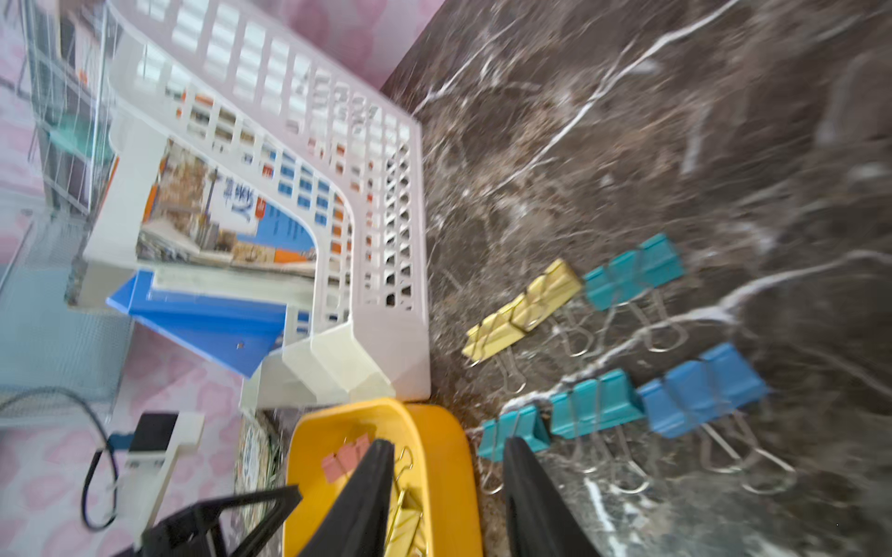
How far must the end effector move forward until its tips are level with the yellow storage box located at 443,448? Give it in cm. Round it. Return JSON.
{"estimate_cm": 9}
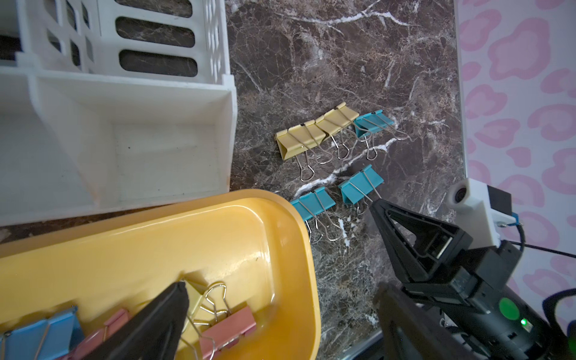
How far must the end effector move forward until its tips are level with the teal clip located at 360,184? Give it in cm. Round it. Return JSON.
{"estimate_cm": 16}
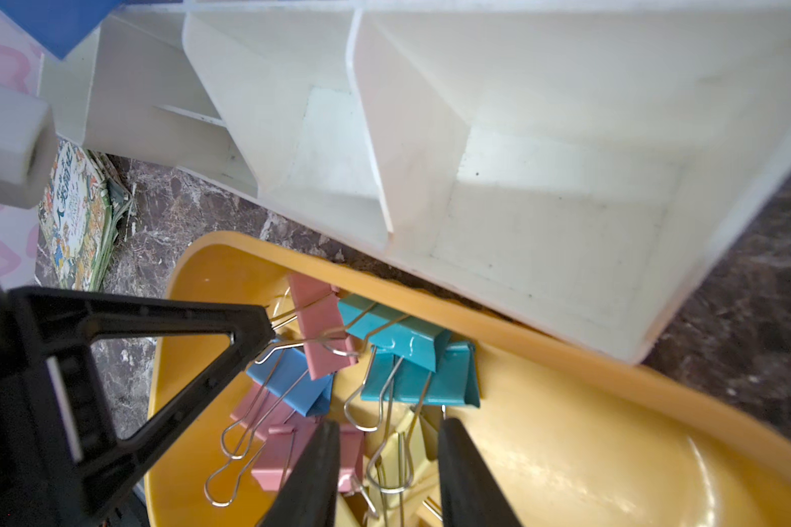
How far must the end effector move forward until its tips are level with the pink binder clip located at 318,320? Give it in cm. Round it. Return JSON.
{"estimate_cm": 7}
